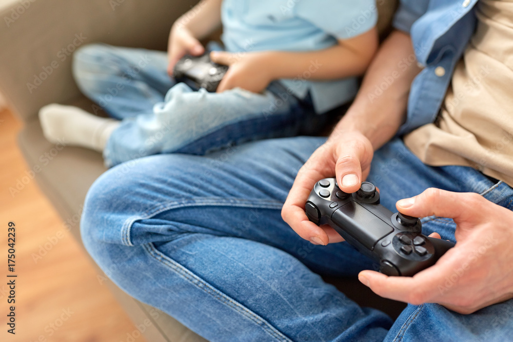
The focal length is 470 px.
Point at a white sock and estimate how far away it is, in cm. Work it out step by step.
Location: (76, 126)
Endpoints: (39, 118), (110, 134)
Size in the image = sqrt((110 - 39)^2 + (134 - 118)^2) = 73 px
Real size: about 12.1 cm
Depth = focal length * real size / size in the image = 470 * 12.1 / 73 = 77.9 cm
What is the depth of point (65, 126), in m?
0.77
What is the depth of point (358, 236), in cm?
47.3
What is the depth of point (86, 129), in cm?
77.7
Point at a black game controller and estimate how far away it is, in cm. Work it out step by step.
Location: (375, 228)
Endpoints: (311, 192), (434, 262)
Size in the image = sqrt((434 - 311)^2 + (262 - 192)^2) = 142 px
Real size: about 14.1 cm
Depth = focal length * real size / size in the image = 470 * 14.1 / 142 = 46.7 cm
